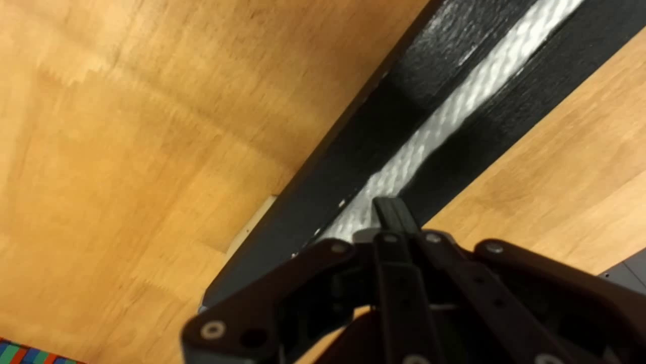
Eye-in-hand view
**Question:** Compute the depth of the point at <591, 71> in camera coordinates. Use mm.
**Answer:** 143 mm

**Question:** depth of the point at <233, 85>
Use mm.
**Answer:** 203 mm

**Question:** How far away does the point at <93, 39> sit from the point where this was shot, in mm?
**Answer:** 188 mm

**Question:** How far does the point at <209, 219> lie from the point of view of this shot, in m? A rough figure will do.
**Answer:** 0.26 m

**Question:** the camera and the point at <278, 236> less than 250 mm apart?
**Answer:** yes

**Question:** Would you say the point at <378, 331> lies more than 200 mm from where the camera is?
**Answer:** no

